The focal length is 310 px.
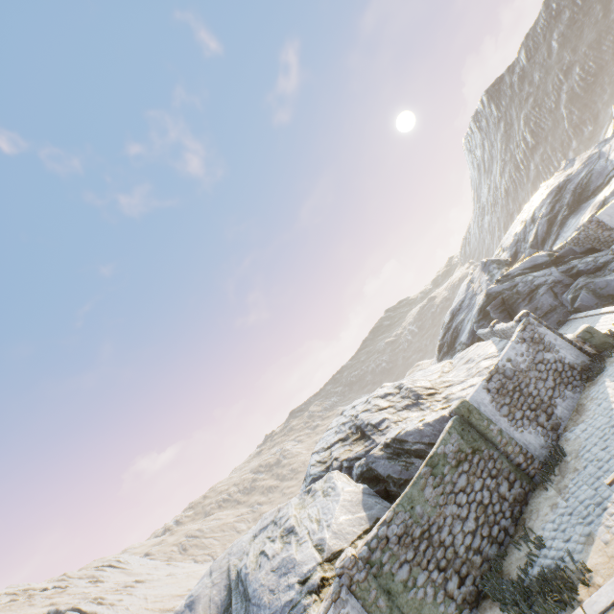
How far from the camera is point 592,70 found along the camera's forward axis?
7500cm

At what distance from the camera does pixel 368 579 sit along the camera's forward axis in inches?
329

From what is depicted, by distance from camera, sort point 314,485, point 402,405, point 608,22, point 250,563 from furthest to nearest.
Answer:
point 608,22, point 402,405, point 314,485, point 250,563

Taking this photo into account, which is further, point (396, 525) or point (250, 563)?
point (250, 563)

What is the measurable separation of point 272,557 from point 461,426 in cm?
824

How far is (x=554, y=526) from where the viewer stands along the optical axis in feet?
26.8

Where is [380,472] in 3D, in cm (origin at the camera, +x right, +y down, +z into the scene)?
(310, 699, 1297)

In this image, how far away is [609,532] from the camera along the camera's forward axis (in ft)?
22.1

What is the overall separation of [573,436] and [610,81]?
103131 mm

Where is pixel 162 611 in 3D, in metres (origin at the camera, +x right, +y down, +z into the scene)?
(-12.93, 27.27, 27.48)

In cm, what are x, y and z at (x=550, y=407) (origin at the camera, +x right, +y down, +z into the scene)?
(909, 375, 1148)

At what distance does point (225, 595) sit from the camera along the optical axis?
12.0 meters

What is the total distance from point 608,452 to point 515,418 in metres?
2.76

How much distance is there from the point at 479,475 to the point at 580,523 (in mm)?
2736

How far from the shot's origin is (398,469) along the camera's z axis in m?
12.6

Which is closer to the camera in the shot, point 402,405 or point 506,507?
point 506,507

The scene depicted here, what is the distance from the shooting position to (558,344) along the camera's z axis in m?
13.0

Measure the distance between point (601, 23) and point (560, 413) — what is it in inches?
4436

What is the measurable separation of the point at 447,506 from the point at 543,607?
10.1 ft

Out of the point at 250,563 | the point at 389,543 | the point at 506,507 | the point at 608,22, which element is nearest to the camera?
the point at 389,543

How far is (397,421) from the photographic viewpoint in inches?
695

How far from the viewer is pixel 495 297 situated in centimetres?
2353

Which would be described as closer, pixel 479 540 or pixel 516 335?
pixel 479 540
